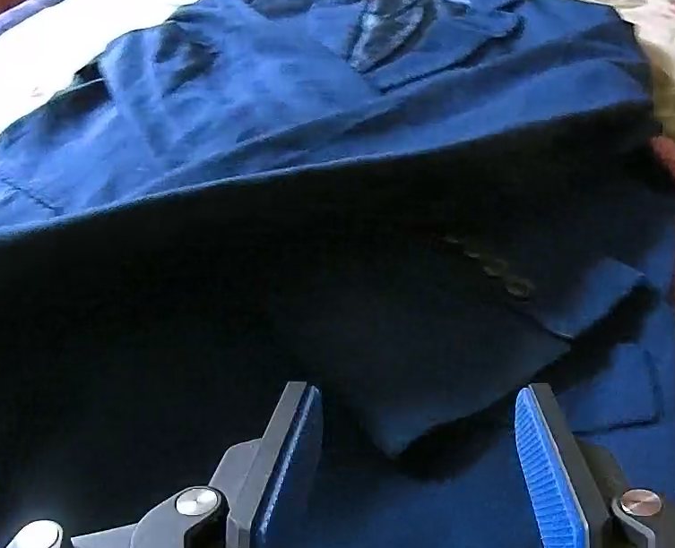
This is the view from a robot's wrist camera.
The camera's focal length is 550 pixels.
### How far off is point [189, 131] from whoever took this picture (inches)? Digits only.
12.3

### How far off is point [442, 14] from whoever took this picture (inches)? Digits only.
16.3

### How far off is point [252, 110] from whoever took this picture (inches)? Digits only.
12.4

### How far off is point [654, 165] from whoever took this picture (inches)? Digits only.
10.5

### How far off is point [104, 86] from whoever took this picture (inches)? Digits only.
14.6

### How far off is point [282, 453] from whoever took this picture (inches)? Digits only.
3.5

